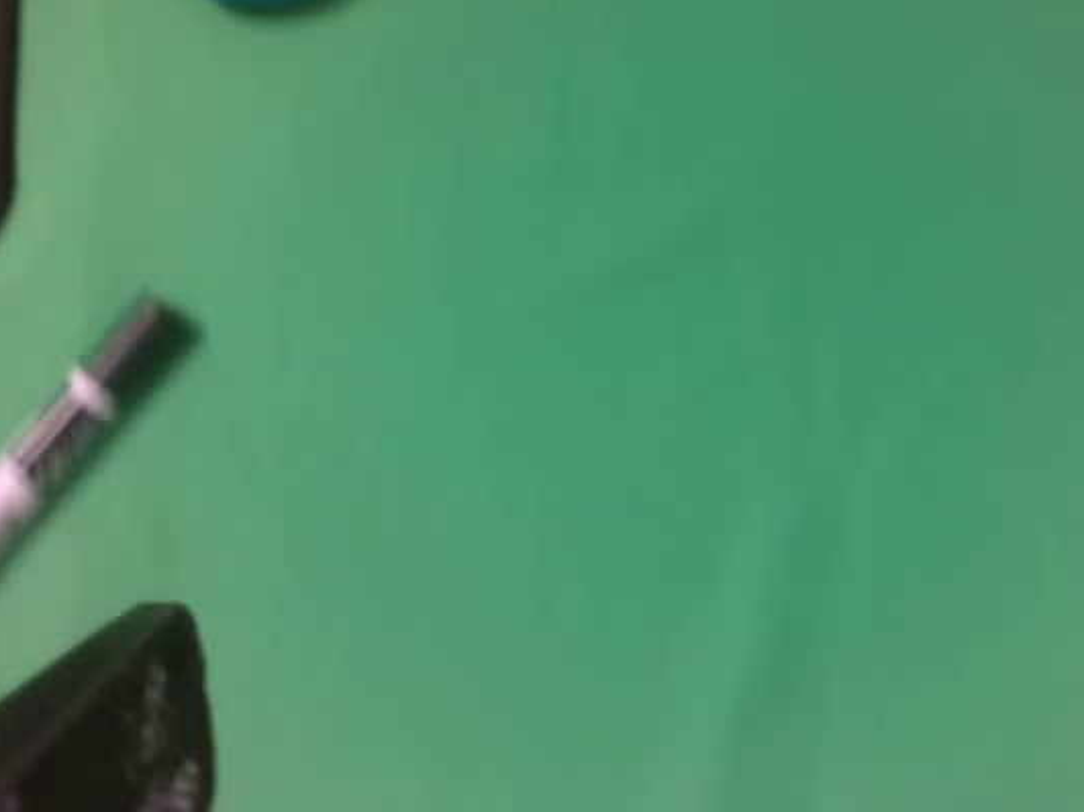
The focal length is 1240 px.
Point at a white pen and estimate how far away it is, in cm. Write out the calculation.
Pixel: (74, 417)
Opposite edges: (42, 409), (90, 447)
Span in the image = √((90 - 42)² + (447 - 409)²) = 61 px
Physical span ≈ 1.8 cm
Distance = focal length × physical span / span in the image = 1240 × 1.8 / 61 = 36.6 cm
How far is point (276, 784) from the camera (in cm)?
37.2
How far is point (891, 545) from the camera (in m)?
0.395
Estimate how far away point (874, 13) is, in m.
0.437
